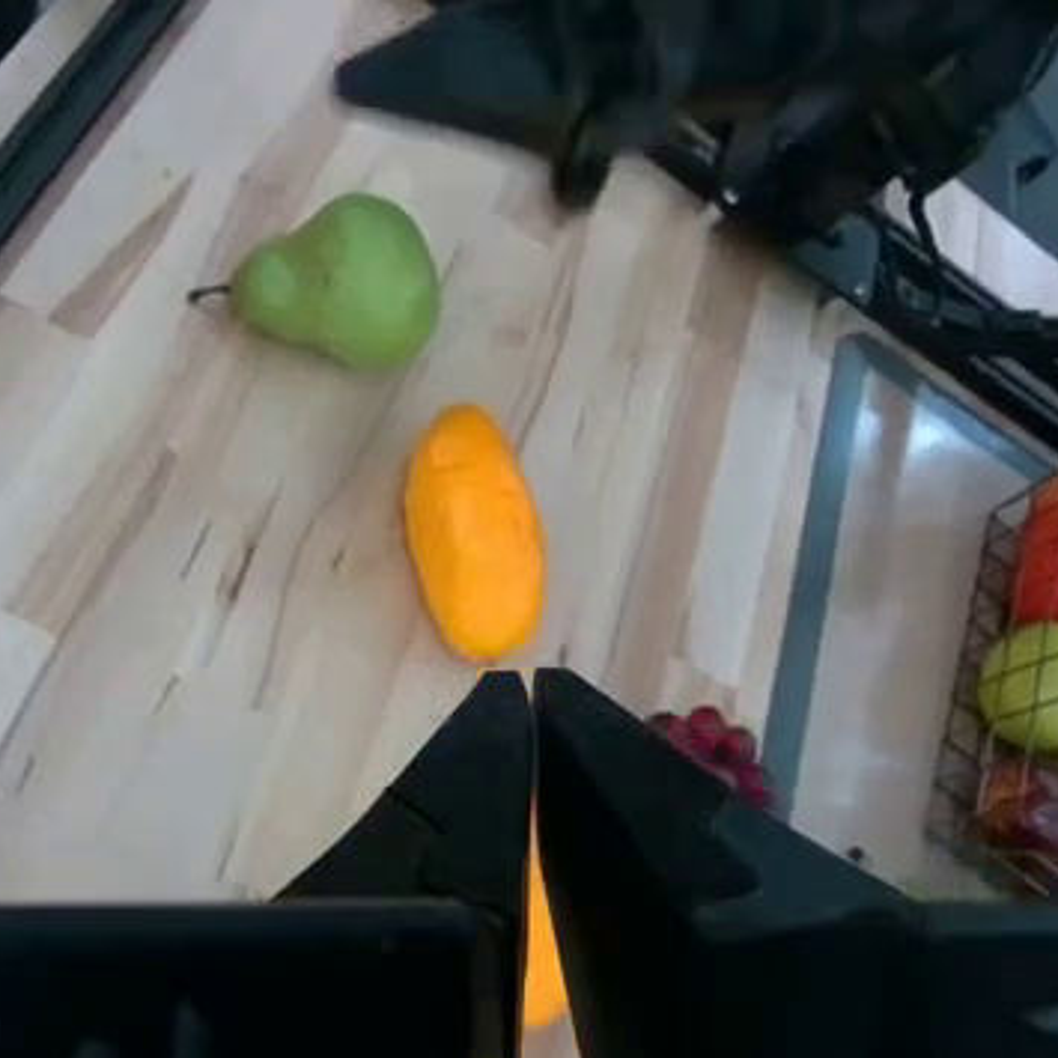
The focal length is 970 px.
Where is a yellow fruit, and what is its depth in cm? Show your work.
Location: (1056, 672)
Edge pixels: (1045, 751), (1054, 623)
Size in pixels = sqrt((1054 - 1045)**2 + (751 - 623)**2) = 128 px
Actual size ~ 7.0 cm
Depth = focal length * actual size / size in pixels = 970 * 7.0 / 128 = 53.0 cm
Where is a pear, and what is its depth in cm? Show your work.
Location: (332, 287)
Edge pixels: (296, 344), (365, 196)
Size in pixels = sqrt((365 - 296)**2 + (344 - 196)**2) = 163 px
Actual size ~ 7.0 cm
Depth = focal length * actual size / size in pixels = 970 * 7.0 / 163 = 41.7 cm
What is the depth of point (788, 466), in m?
0.56
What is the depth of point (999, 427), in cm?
66.5
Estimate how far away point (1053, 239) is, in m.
2.35
